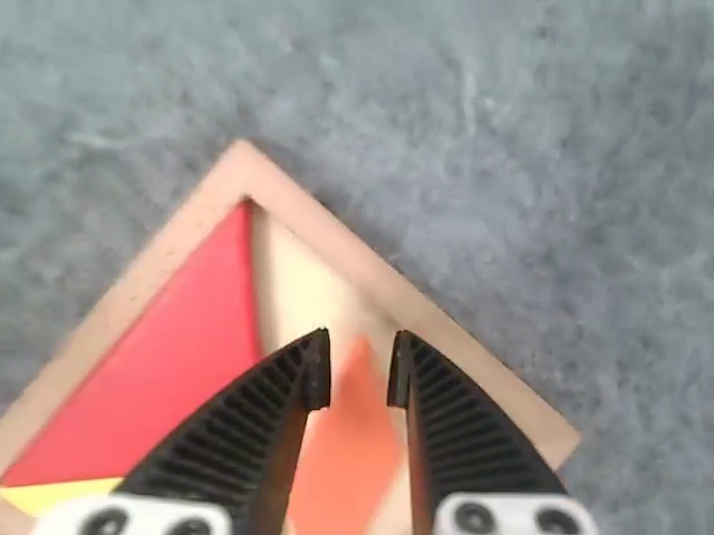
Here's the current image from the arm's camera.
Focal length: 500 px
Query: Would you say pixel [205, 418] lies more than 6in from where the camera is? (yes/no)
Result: no
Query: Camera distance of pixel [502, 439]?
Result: approx. 9.2cm
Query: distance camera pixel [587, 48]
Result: approx. 13.6cm
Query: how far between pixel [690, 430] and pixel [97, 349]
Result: approx. 17.2cm
